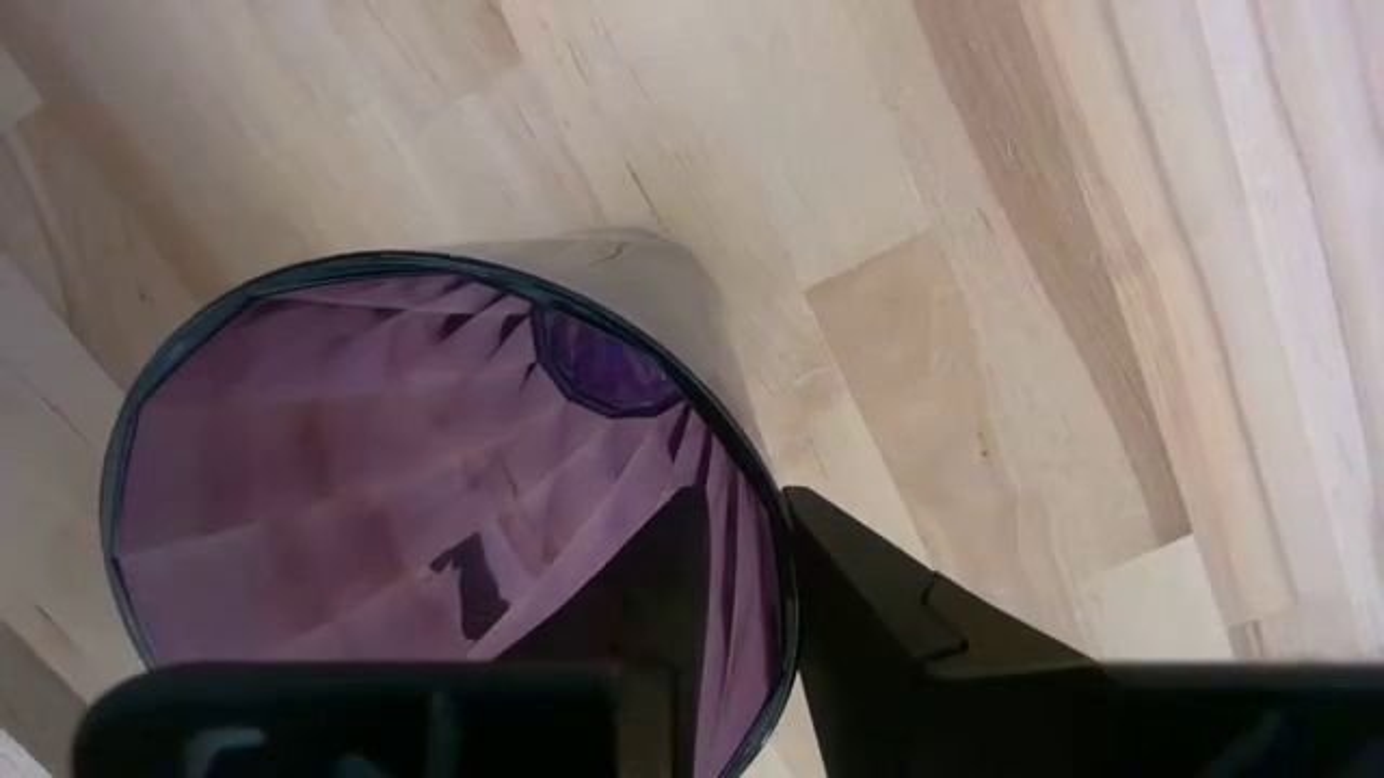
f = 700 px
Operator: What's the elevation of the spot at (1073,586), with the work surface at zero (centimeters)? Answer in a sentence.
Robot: Measured up from the work surface, the spot at (1073,586) is at 0 cm.
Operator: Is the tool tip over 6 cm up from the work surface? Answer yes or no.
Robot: yes
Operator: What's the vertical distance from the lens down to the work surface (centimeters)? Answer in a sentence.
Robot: The lens's height over the work surface is 24 cm.
